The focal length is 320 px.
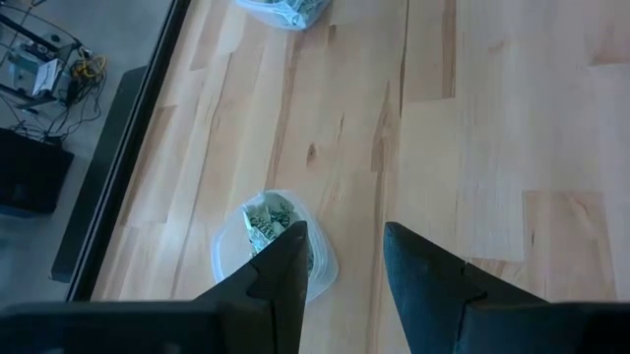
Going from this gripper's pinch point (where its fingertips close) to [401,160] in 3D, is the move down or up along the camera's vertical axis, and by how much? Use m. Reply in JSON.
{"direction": "up", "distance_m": 0.035}

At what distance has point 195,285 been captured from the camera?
31.8 cm

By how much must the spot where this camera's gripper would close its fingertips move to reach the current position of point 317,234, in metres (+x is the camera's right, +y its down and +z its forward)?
(-0.011, 0.019, 0.116)

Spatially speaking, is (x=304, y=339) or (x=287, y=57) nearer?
(x=304, y=339)

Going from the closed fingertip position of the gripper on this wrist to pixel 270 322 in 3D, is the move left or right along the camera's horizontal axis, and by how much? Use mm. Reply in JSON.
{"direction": "left", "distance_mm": 19}

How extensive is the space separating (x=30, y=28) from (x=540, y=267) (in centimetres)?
390.4

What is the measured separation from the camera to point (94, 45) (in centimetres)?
270.7

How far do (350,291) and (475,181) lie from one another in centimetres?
12.5

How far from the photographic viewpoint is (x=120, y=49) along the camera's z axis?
2469mm

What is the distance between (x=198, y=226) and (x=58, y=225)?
231.4 cm

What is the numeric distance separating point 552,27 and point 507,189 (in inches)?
5.37

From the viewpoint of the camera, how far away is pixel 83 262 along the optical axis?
386 millimetres

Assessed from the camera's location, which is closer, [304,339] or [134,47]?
[304,339]

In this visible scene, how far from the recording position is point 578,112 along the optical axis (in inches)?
8.55

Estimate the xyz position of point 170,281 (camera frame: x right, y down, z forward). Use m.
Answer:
(-0.155, 0.107, 0.334)

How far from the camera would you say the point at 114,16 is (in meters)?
2.729

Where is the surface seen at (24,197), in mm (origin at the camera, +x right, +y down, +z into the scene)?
(-1873, 109, 2009)

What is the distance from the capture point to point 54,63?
253.3 centimetres

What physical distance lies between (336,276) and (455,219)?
0.100 meters

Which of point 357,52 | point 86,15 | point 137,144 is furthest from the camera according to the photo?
point 86,15

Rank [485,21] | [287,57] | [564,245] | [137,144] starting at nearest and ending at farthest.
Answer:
[564,245], [485,21], [287,57], [137,144]

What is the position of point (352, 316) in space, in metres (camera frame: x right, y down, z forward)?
(0.026, 0.103, 0.240)

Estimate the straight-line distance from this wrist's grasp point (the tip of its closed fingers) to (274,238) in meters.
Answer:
0.131

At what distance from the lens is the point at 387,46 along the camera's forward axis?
309 millimetres

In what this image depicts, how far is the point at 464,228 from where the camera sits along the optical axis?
226 millimetres

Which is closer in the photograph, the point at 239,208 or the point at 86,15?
the point at 239,208
